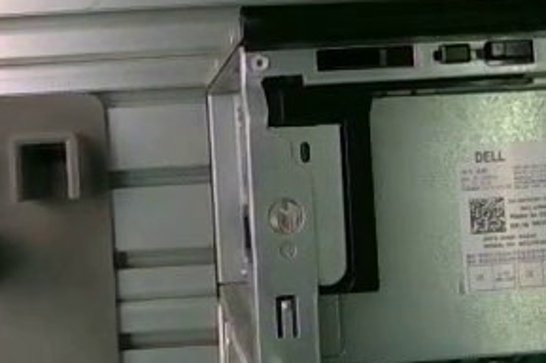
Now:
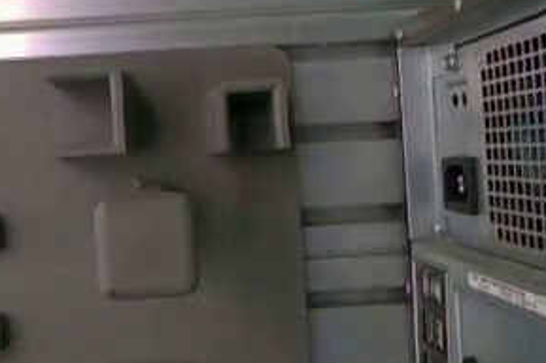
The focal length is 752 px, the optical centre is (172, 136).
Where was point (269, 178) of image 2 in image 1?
[82, 223]
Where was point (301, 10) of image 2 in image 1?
[118, 57]
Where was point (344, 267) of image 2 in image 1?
[158, 310]
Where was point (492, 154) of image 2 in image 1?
hidden
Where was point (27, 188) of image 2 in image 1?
out of view
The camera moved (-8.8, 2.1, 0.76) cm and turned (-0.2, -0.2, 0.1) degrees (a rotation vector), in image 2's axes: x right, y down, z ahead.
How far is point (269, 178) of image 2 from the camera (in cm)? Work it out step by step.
In image 1: (82, 223)
Lens distortion: small
Without the rotation = (82, 223) rotated by (0.2, 0.2, -0.1) degrees = (85, 220)
Parallax in x = 85 - 269 = -184 px
Pixels from centre = 85 - 172 = -87 px
Depth = (focal length * move right - pixels from centre * move ahead) / parallax = (752 * (-8.8) - (-87) * 0.76) / (-184) = (-6617.6 - (-66.12)) / (-184) = -6551.48 / (-184) = 35.6 cm
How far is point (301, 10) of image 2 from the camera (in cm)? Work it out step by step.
In image 1: (118, 57)
Lens distortion: small
Without the rotation = (118, 57) rotated by (0.2, 0.2, -0.1) degrees = (120, 54)
Parallax in x = 120 - 301 = -181 px
Pixels from centre = 120 - 172 = -52 px
Depth = (focal length * move right - pixels from centre * move ahead) / parallax = (752 * (-8.8) - (-52) * 0.76) / (-181) = (-6617.6 - (-39.52)) / (-181) = -6578.08 / (-181) = 36.3 cm
